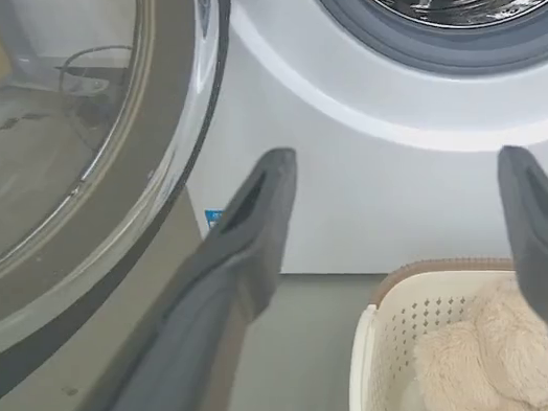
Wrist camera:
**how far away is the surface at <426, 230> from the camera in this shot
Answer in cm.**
That's 59.4 centimeters.

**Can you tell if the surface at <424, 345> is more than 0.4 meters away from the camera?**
yep

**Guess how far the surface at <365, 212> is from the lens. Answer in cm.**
Roughly 59.2 centimeters from the viewpoint.

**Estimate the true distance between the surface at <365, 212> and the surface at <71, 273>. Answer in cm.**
It comes to 34.8 centimeters.

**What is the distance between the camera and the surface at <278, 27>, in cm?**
About 47.5 centimeters.

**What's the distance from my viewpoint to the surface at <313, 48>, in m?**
Somewhere near 0.483 meters.

